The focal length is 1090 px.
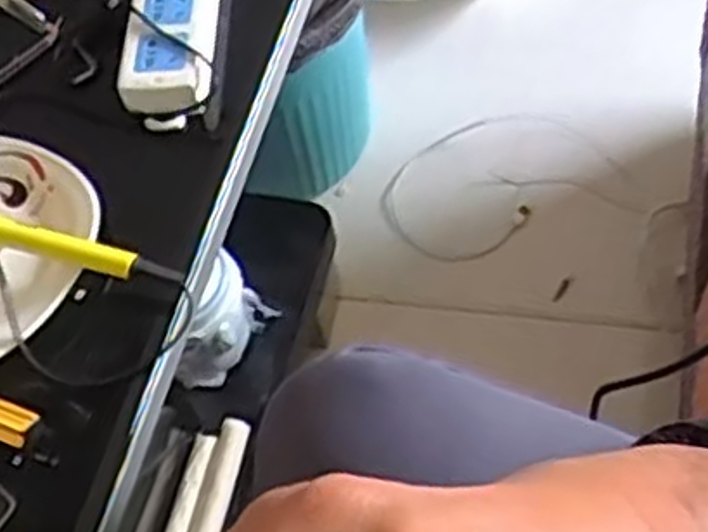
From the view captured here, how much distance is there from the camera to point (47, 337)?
0.643m

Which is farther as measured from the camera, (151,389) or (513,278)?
(513,278)

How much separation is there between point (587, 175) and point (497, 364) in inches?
9.05

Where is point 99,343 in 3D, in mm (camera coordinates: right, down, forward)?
(-149, 46, 653)

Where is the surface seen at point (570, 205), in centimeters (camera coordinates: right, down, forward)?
(23.0, -6.4, 114.4)

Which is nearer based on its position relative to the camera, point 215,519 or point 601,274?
point 215,519

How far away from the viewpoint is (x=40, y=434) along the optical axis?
61.9 centimetres

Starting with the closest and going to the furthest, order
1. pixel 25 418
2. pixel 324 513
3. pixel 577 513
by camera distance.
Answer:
1. pixel 324 513
2. pixel 577 513
3. pixel 25 418

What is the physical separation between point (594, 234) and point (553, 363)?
0.493 feet

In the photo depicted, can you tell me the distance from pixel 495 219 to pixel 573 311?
0.138 metres

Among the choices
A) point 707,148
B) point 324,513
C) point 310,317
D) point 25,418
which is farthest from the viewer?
point 310,317

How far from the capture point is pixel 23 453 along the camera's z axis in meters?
0.611

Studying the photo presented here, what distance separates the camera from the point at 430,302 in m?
1.114

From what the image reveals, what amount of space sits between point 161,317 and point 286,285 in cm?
42.7

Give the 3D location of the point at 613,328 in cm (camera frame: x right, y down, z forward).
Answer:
(25.8, 6.2, 107.3)

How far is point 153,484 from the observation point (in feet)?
2.888

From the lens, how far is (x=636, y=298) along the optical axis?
1.082m

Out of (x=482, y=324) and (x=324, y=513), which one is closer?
(x=324, y=513)

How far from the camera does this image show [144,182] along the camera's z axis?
2.476ft

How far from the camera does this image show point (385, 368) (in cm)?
53.4

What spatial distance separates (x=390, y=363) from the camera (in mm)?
536

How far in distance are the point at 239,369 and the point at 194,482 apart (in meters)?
0.121

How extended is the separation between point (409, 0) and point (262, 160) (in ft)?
1.219
